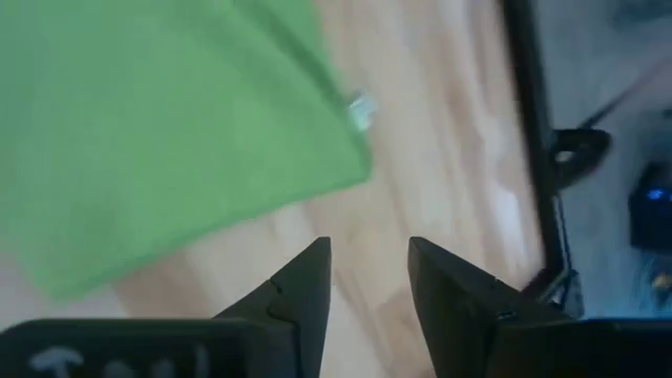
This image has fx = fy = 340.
**left/right distance from the fingertips to the green towel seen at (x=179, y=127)
Answer in a sentence.**
The off-center distance of the green towel from the gripper centerline is 0.093m to the left.

**What's the forward offset of the green towel from the fingertips along the tool axis? Answer in a sentence.**
Moving straight along its axis, the tool tip reaches the level of the green towel after 0.083m.

